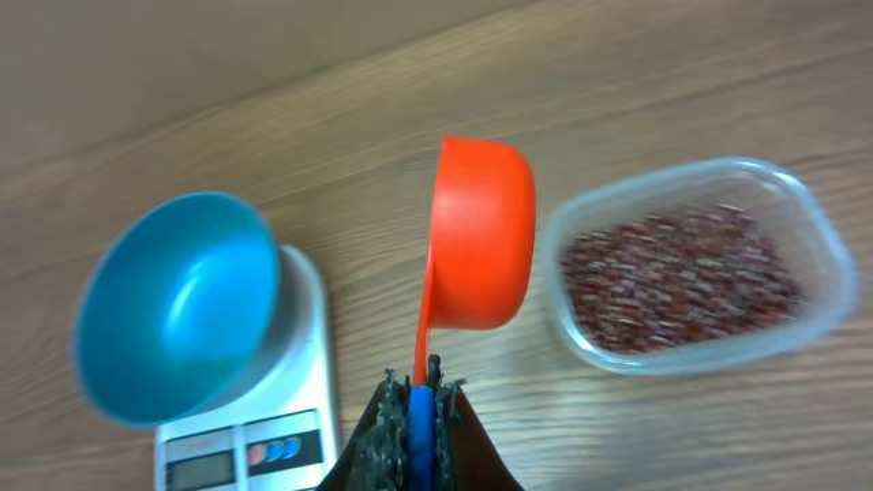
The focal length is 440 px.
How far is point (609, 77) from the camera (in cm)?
40.9
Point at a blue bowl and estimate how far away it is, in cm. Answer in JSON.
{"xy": [183, 285], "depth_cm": 38.2}
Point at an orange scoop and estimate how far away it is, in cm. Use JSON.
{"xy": [483, 213], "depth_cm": 11.5}
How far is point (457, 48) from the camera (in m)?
0.473
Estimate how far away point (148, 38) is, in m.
0.456
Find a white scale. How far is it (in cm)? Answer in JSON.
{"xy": [259, 445], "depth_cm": 33.9}
